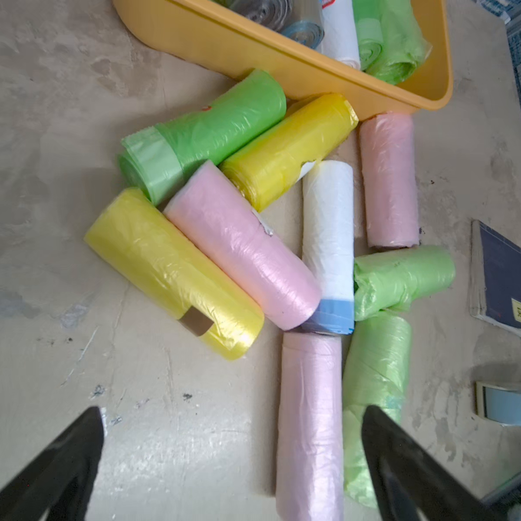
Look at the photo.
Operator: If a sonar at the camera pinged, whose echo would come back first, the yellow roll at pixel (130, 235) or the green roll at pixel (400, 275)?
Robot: The yellow roll.
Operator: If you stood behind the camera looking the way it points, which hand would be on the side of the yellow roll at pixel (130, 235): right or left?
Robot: Left.
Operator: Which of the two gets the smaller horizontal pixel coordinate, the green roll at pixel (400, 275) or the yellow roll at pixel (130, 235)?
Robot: The yellow roll.
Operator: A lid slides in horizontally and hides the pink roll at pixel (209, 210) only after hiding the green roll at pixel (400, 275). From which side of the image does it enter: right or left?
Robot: Right.
